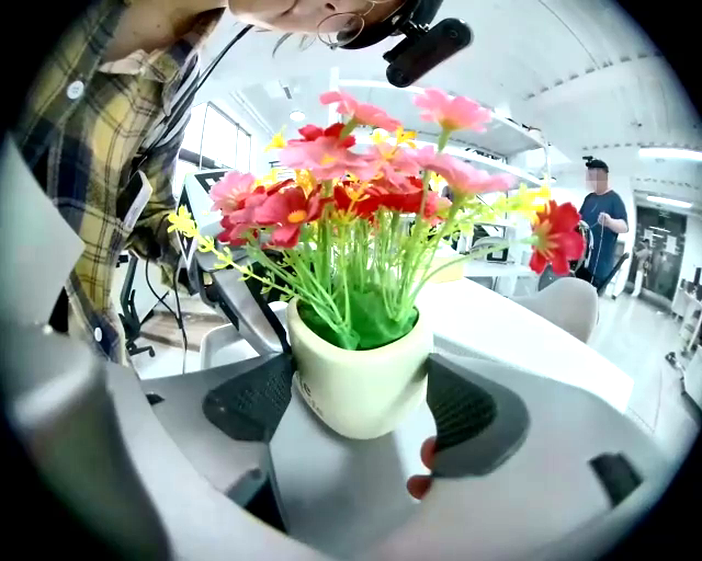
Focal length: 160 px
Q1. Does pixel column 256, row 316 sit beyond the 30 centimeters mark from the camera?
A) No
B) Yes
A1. A

